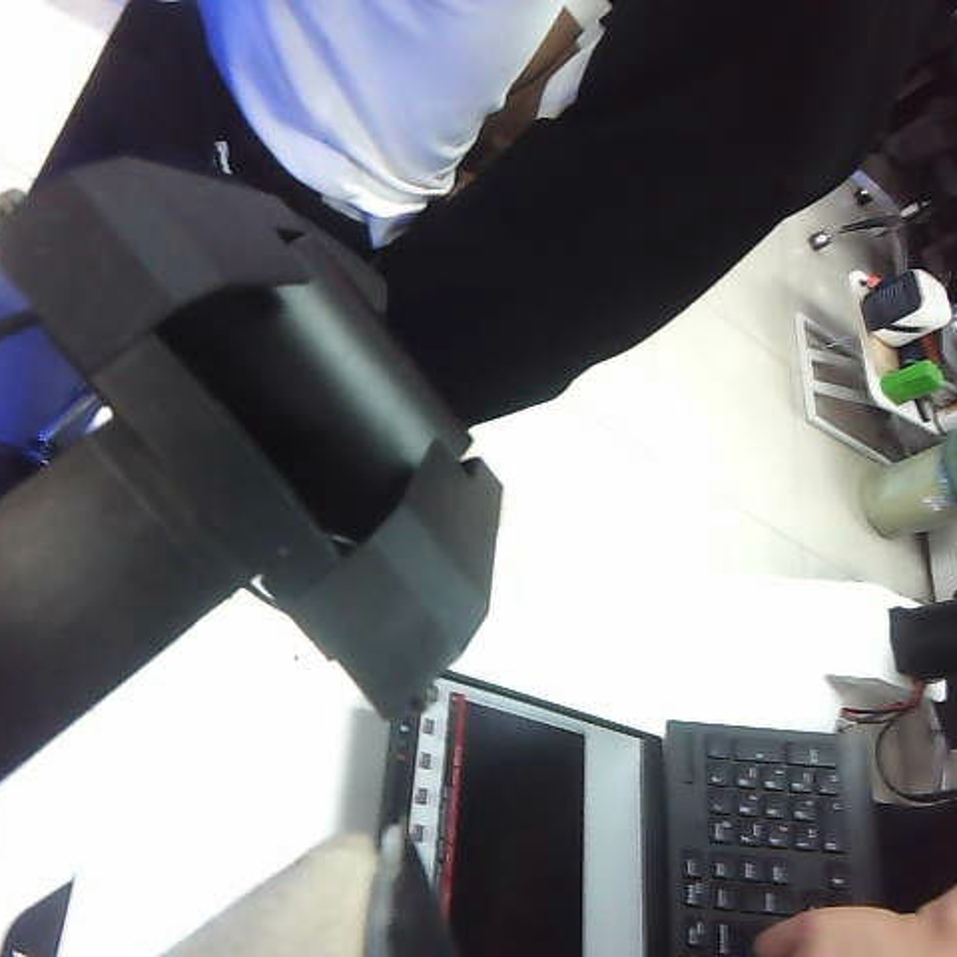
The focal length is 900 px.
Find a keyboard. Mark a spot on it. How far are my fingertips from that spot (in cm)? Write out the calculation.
Where the fingertips would meet: pixel (380, 843), depth: about 9.5 cm
Keyboard: pixel (768, 808), depth: about 51.7 cm
Forward = object depth - fingertip depth = 51.7 - 9.5 = 42.2 cm
Right of the fingertips: about 17.9 cm
Down from the fingertips: about 14.8 cm
Straight-line distance = sqrt(forward^2 + right^2 + down^2) = sqrt(42.2^2 + 17.9^2 + 14.8^2) = 48.2 cm
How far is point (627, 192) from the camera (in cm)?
64.2
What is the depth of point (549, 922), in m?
0.455
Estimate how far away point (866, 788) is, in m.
0.516
